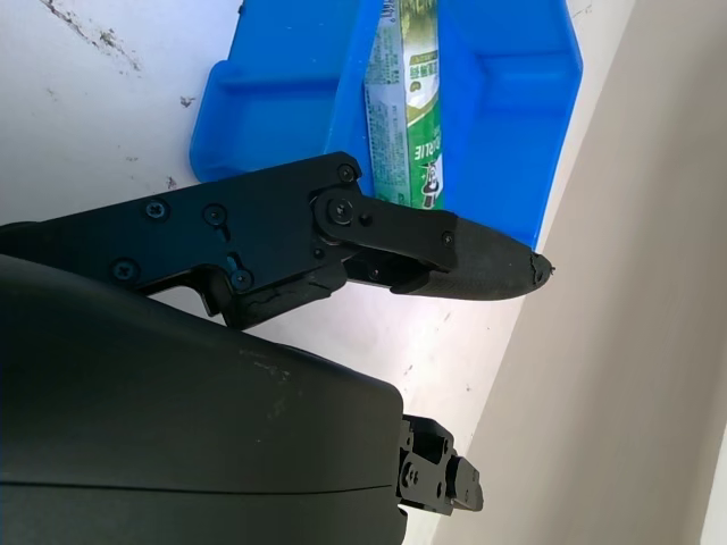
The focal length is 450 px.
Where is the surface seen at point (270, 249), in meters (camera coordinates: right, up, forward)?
(-0.018, 0.004, 0.079)

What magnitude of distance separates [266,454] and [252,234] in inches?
1.41

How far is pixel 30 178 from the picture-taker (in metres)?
0.124

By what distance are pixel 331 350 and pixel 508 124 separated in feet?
0.704

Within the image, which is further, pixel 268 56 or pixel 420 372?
pixel 420 372

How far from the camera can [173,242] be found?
7.0cm

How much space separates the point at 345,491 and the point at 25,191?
12.0 cm

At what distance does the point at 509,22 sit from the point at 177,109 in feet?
0.746

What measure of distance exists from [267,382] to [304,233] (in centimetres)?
2.8

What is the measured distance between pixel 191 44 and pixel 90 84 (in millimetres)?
38

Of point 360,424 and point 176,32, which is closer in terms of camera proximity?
point 360,424

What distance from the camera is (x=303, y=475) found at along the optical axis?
7.4cm

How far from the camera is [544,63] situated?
0.315 m

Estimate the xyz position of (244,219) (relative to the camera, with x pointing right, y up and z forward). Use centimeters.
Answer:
(-2.2, 0.9, 7.6)

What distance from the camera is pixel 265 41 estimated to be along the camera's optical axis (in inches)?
6.07

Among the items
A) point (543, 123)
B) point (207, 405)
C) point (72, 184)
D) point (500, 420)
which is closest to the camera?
point (207, 405)

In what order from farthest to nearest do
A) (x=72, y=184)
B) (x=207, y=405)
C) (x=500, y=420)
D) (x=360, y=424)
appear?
(x=500, y=420) → (x=72, y=184) → (x=360, y=424) → (x=207, y=405)

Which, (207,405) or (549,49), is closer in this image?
(207,405)

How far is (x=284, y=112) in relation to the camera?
14.5 centimetres

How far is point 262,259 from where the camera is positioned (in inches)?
3.06

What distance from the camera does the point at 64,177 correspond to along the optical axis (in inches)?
5.14

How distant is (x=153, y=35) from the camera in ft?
0.467

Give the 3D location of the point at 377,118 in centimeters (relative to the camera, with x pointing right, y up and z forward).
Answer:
(0.2, 8.2, 23.5)
